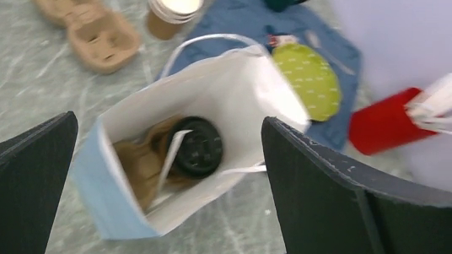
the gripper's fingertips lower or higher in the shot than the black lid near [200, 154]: higher
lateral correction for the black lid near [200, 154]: right
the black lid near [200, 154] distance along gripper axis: 0.13 meters
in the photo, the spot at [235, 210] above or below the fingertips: below
